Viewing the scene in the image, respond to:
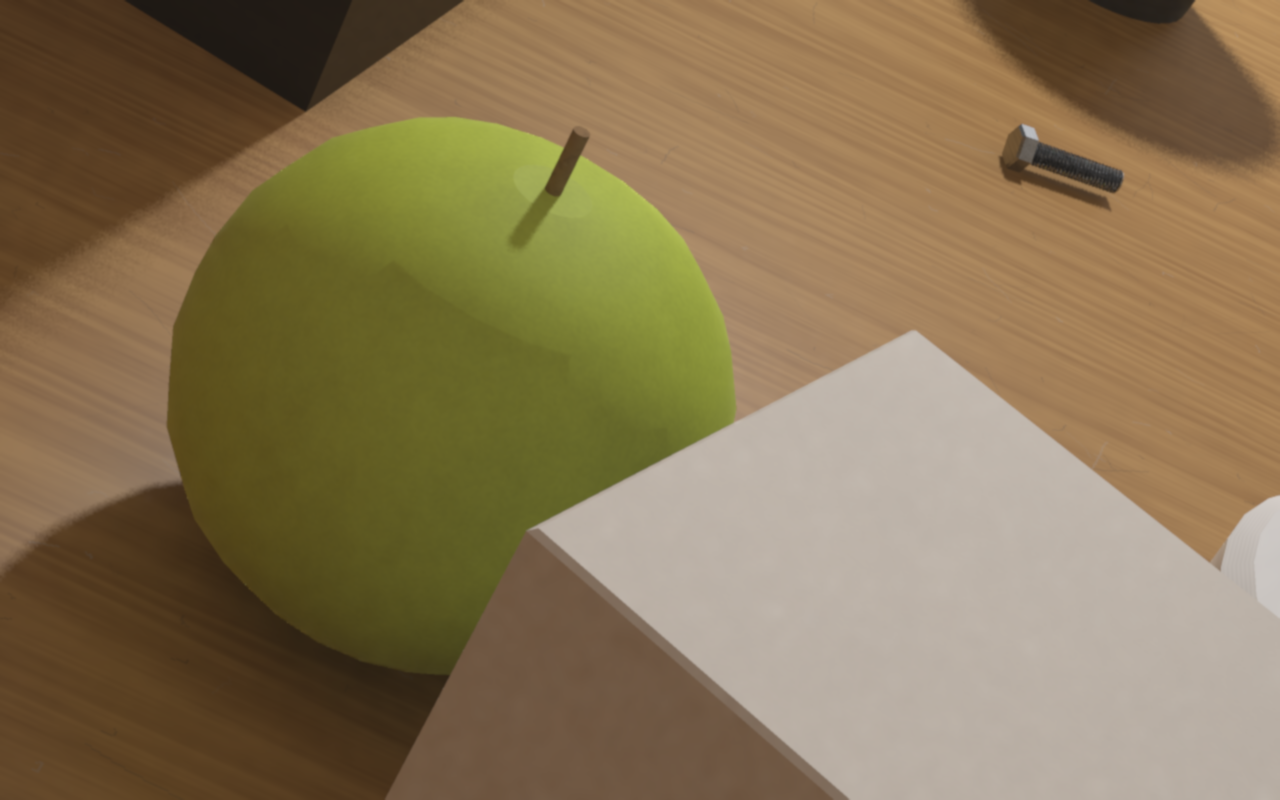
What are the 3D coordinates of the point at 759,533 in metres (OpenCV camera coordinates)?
(0.014, 0.016, 0.310)

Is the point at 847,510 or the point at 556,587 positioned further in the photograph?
the point at 847,510

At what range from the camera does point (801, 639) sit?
11.70 inches

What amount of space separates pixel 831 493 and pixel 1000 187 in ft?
0.961

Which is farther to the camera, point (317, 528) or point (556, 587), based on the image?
point (317, 528)

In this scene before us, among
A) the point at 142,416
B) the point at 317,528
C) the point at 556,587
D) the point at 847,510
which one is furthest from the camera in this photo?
the point at 142,416

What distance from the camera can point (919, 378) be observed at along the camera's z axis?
353mm

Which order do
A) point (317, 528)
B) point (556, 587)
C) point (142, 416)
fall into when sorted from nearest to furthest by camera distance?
point (556, 587)
point (317, 528)
point (142, 416)

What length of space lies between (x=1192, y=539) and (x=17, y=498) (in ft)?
0.783

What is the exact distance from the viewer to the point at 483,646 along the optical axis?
0.301 m

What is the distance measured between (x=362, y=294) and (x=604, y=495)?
0.059 meters

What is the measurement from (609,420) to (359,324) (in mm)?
35

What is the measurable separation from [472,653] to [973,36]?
1.297ft

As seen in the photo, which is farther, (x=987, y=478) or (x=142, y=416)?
(x=142, y=416)

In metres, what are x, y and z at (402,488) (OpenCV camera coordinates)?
(-0.031, 0.012, 0.344)

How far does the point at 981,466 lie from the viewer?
0.342 m

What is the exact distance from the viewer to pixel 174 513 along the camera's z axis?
397 mm

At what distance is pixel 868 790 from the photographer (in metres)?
0.281

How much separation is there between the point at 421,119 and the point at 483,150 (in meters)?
0.015

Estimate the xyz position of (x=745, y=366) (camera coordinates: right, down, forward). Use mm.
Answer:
(20, -6, 497)

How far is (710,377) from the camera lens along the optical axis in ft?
1.203

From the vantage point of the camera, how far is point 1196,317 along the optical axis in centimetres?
59.3

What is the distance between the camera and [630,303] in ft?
1.168
